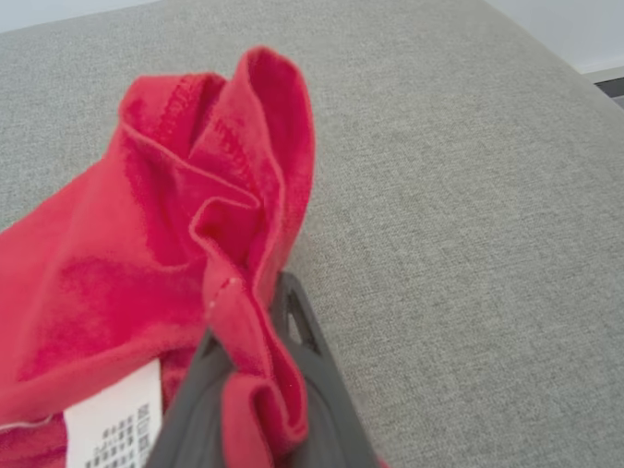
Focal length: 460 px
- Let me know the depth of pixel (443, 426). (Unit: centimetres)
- 13.6 centimeters
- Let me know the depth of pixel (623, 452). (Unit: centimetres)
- 13.2 centimeters
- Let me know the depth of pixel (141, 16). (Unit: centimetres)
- 32.0 centimeters
